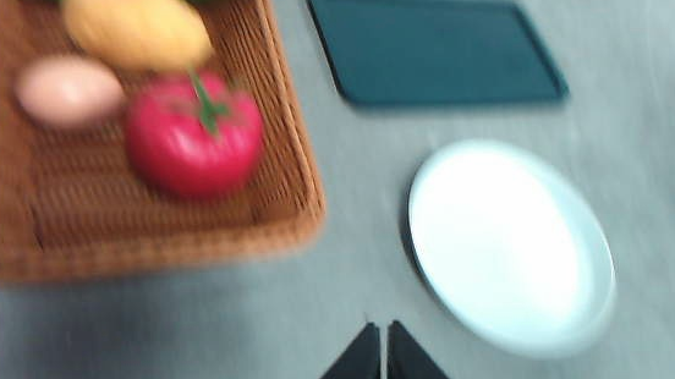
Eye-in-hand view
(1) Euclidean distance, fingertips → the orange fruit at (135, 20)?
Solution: 33.0 cm
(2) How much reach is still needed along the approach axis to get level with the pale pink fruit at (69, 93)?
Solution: 24.3 cm
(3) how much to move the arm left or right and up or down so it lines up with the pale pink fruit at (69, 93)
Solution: left 19.7 cm / up 1.4 cm
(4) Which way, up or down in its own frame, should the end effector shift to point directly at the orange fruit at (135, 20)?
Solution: up
